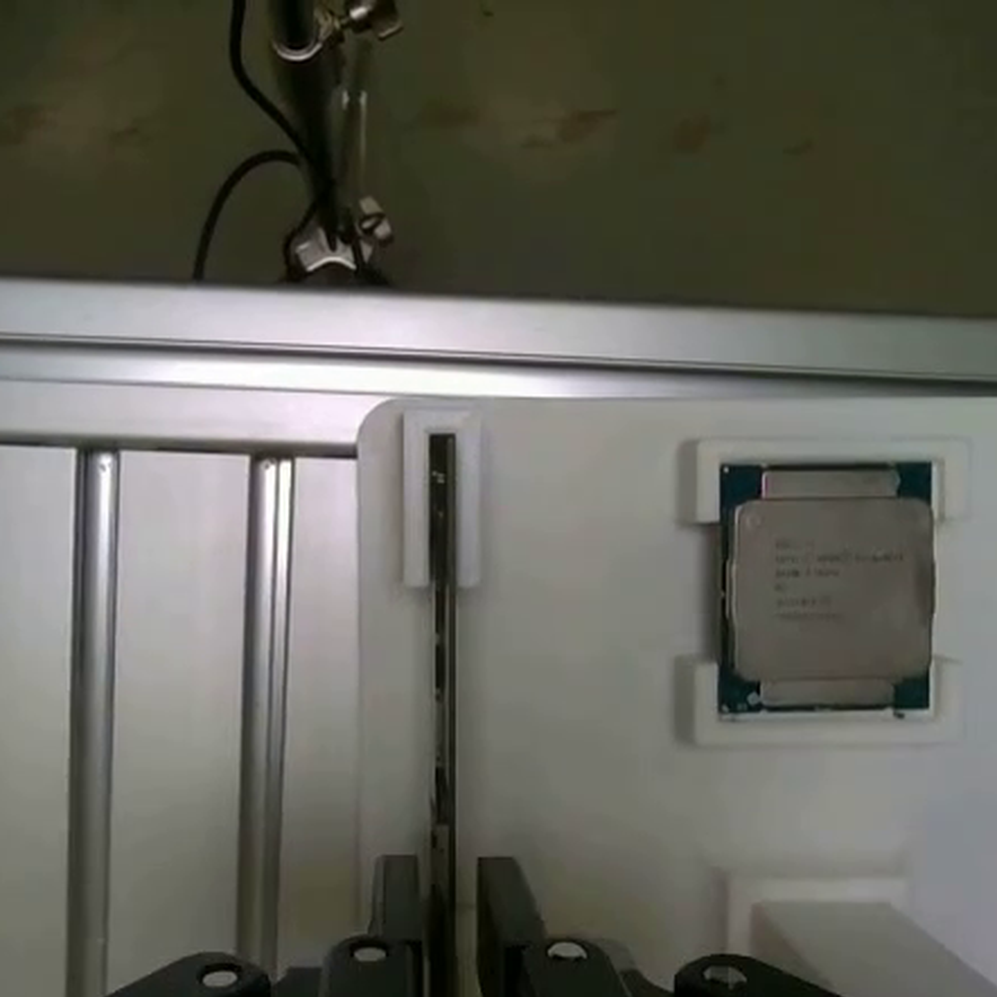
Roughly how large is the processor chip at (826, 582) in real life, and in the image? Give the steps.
Real span ≈ 5.0 cm
Opposite edges: (826, 468), (826, 709)
Apparent span = 709 - 468 = 241 px
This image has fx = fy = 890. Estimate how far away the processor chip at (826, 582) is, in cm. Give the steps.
Depth = focal length × real span / apparent span = 890 × 5.0 / 241 = 18.5 cm
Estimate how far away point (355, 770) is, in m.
0.203
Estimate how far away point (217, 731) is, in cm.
20.5
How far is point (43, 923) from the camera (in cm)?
20.5
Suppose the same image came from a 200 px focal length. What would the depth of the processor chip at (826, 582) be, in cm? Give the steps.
Depth = focal length × real span / apparent span = 200 × 5.0 / 241 = 4.1 cm
